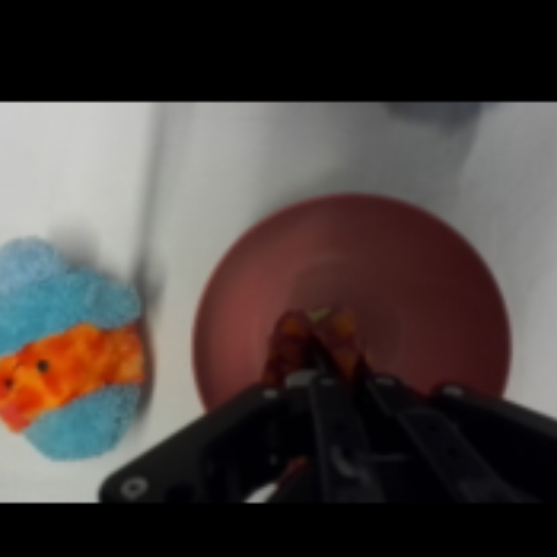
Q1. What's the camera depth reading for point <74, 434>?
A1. 0.223 m

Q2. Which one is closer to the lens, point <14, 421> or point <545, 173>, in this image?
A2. Point <14, 421>

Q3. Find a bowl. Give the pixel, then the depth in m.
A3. <389, 256>, 0.254 m

